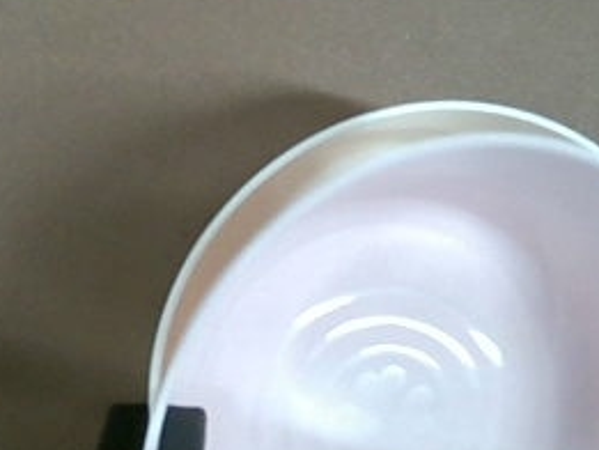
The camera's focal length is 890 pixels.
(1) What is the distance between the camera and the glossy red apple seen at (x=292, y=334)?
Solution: I can't find the glossy red apple in this picture.
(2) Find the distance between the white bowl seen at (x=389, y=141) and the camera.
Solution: About 16.4 cm.
